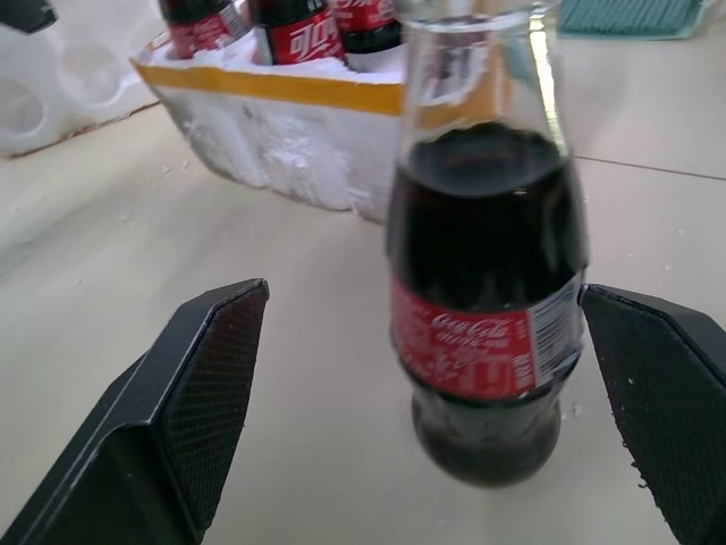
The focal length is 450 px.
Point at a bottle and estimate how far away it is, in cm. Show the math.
Position in the image: (296, 31)
Edge pixels: (256, 33), (336, 26)
Span in the image = sqrt((336 - 256)^2 + (33 - 26)^2) = 80 px
Physical span: about 4.7 cm
Distance from the camera = focal length * physical span / span in the image = 450 * 4.7 / 80 = 26.4 cm
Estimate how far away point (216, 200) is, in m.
0.364
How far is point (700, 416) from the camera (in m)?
0.064
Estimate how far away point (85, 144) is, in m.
0.507
